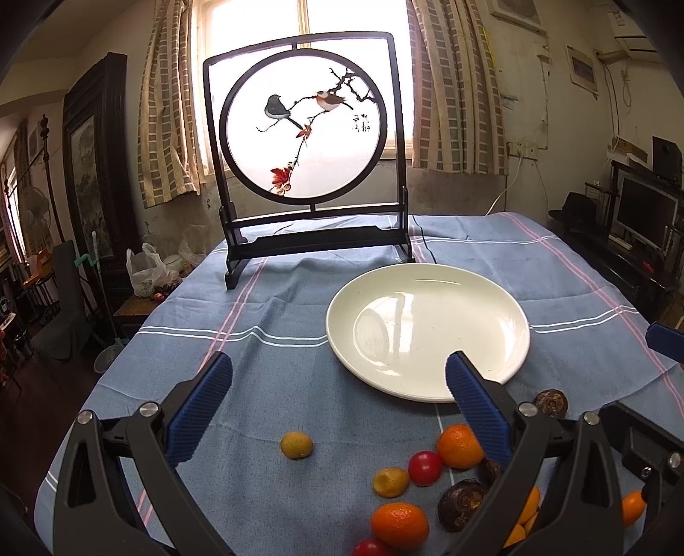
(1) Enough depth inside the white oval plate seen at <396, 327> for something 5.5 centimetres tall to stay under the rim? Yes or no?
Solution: no
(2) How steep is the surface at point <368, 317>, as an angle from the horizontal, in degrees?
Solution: 5
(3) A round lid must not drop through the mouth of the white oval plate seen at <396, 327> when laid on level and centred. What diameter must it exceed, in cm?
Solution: 24.5
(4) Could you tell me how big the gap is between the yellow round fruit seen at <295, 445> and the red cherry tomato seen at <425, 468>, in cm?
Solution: 8.1
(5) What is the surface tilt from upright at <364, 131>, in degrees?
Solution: 2
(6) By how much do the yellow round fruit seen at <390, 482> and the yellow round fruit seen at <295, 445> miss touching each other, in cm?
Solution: 6.0
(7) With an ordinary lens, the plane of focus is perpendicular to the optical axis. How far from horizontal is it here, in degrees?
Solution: 60
